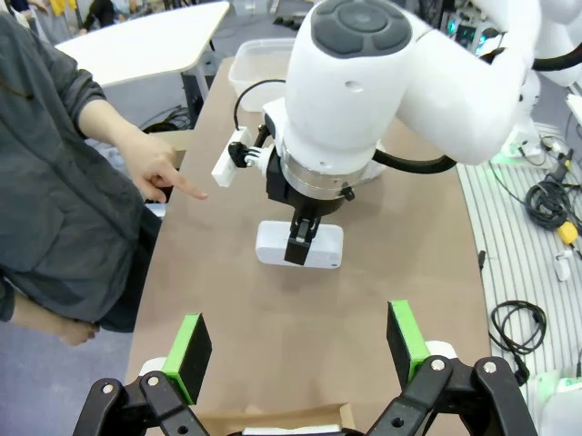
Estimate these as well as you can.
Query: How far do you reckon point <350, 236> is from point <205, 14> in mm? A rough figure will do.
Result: 1168 mm.
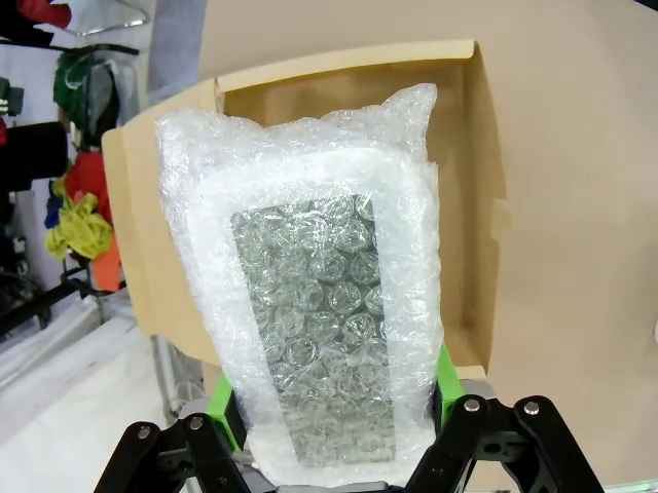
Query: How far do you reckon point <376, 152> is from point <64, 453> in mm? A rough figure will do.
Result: 1516 mm.
